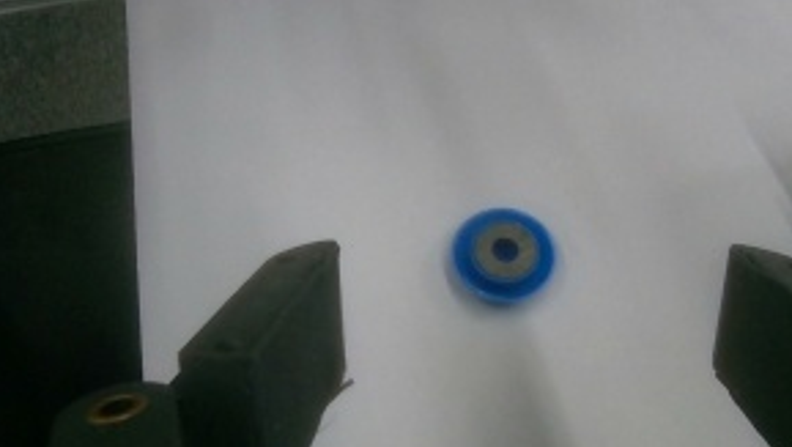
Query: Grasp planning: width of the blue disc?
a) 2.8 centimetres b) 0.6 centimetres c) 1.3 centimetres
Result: a)
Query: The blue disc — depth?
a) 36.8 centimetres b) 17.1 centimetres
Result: b)
